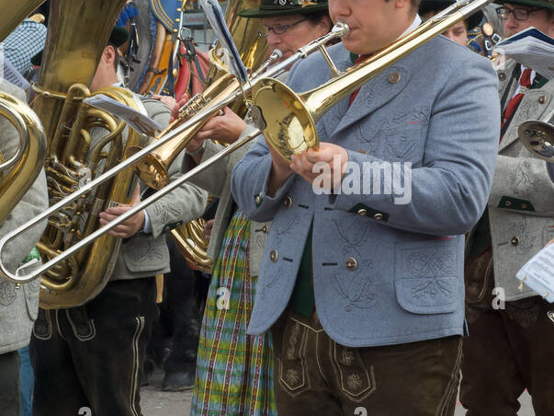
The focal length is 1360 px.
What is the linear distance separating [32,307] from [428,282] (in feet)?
4.47

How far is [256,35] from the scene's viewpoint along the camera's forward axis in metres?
5.66

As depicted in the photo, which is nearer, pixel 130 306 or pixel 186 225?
pixel 130 306

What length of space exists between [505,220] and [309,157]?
202 cm

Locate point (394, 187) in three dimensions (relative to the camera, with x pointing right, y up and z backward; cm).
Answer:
(29, 5, -339)

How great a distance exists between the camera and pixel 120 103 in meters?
3.97

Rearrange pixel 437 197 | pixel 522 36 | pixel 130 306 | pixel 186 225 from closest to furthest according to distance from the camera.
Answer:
pixel 437 197, pixel 522 36, pixel 130 306, pixel 186 225

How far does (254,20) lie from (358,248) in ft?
7.52

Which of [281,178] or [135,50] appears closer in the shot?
[281,178]

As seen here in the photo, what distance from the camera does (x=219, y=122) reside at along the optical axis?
402cm

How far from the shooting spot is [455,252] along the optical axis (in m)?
3.63

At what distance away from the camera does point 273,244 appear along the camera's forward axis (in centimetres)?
373

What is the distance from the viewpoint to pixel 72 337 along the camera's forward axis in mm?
5131

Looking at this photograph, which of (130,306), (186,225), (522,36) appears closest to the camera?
(522,36)

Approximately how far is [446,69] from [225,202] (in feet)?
5.22

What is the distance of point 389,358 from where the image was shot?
3458 mm

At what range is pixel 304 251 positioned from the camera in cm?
364

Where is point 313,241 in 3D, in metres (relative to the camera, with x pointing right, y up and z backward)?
(0.10, -0.09, -3.59)

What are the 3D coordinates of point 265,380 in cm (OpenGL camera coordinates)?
(-4, -62, -493)

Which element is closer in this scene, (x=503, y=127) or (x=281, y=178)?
(x=281, y=178)

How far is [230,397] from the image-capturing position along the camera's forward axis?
16.4 feet

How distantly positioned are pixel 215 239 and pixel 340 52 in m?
1.42

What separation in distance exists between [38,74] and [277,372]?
196cm
